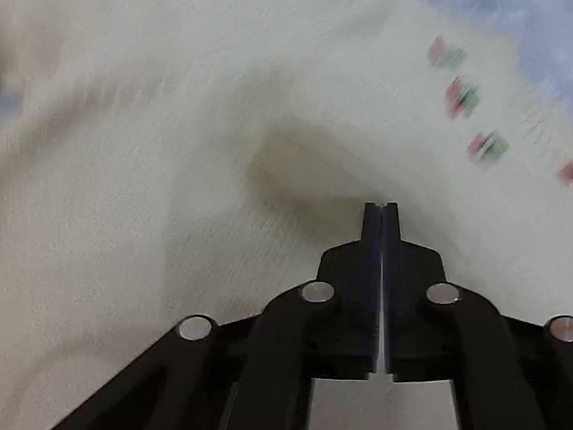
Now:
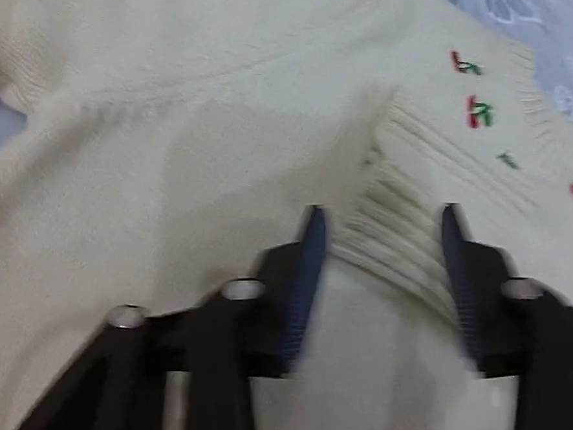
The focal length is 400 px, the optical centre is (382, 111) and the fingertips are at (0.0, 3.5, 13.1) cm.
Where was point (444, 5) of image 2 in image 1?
[422, 0]
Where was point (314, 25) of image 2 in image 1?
[296, 15]
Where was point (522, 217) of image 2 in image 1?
[512, 202]
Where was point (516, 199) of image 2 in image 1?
[504, 184]
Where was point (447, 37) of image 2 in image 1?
[428, 28]
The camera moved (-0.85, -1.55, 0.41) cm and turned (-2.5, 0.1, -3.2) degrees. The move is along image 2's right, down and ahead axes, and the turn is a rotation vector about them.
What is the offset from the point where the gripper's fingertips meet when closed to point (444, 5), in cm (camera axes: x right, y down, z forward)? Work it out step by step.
Same point in image 1: (422, 0)
Lens distortion: small
Corrected for the turn = (422, 0) rotated by (2.5, -0.1, 3.2) degrees = (429, -17)
Shift in y = -17 - 5 = -22 px
Pixels from centre = -17 - 111 = -128 px
Depth = (focal length * move down - pixels from centre * move ahead) / shift = (400 * (-1.55) - (-128) * 0.41) / (-22) = (-620 - (-52.48)) / (-22) = -567.52 / (-22) = 25.8 cm
Right of the camera ~ 4.2 cm
Down from the camera ~ -7.1 cm
Offset = (right, down, depth) - fingertips = (4.2, -7.1, 25.8) - (0.0, 3.5, 13.1) = (4.2, -10.6, 12.7) cm
Is that point where the fingertips would close? no
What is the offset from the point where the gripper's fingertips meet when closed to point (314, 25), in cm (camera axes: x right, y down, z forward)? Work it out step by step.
Same point in image 1: (296, 15)
Lens distortion: too large to triangulate
Depth ~ 18.2 cm
Right of the camera = (x - centre x) * depth / focal length = (314 - 382) * 18.2 / 400 = -3.1 cm
Down from the camera = (y - centre y) * depth / focal length = (25 - 111) * 18.2 / 400 = -3.9 cm
Offset = (right, down, depth) - fingertips = (-3.1, -3.9, 18.2) - (0.0, 3.5, 13.1) = (-3.1, -7.4, 5.1) cm
Is that point where the fingertips would close? no
